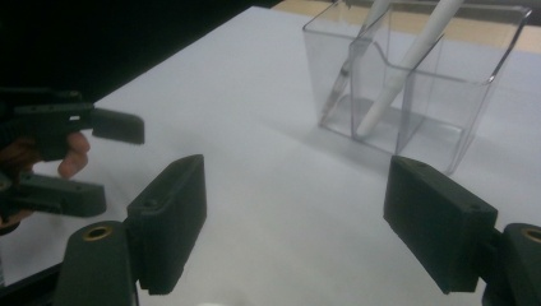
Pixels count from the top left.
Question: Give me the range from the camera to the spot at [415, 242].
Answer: 83 mm.

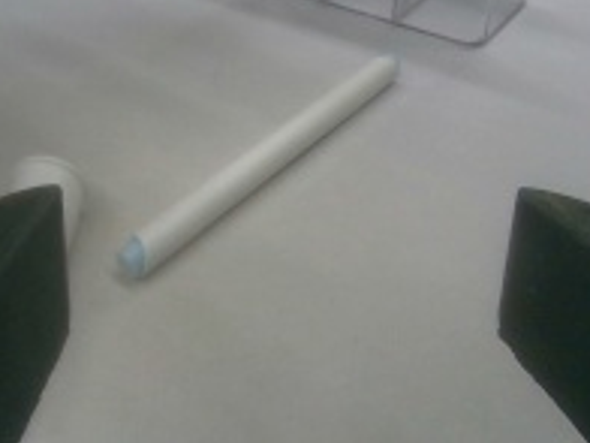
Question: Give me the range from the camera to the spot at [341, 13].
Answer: 327 mm.

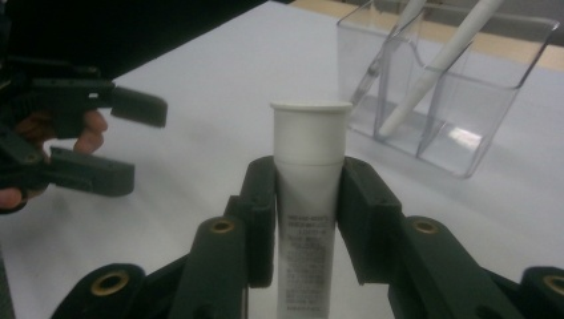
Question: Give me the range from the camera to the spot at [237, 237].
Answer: 62 mm.

